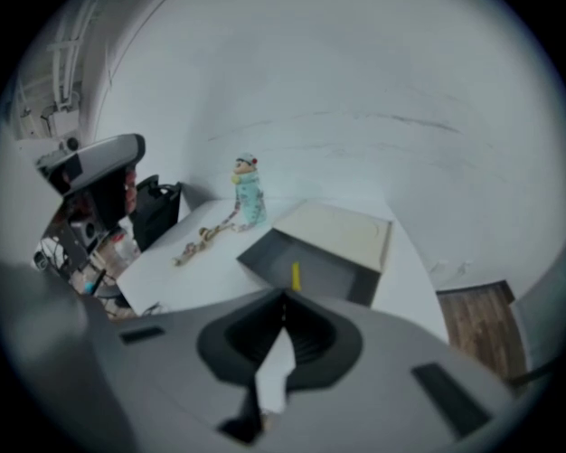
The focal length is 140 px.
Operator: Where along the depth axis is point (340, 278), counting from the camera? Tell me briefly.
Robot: About 10.0 inches from the camera.
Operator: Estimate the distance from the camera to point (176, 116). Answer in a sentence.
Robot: It's roughly 18.7 inches from the lens.
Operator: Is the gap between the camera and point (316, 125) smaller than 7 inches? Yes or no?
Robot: no
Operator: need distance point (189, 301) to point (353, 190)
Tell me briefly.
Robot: 24.5 inches or so.
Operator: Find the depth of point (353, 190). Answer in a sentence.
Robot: Its depth is about 19.1 inches.
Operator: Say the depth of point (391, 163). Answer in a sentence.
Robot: I'd estimate 14.7 inches.
